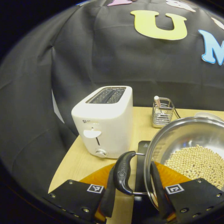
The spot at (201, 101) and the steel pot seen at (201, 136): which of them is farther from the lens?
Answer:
spot at (201, 101)
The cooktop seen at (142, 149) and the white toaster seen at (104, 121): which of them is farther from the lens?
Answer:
cooktop
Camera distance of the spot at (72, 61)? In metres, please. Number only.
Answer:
0.499
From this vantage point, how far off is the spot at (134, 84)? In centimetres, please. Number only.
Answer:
51.9
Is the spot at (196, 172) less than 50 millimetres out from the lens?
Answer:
No
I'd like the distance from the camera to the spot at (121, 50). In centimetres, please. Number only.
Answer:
43.1
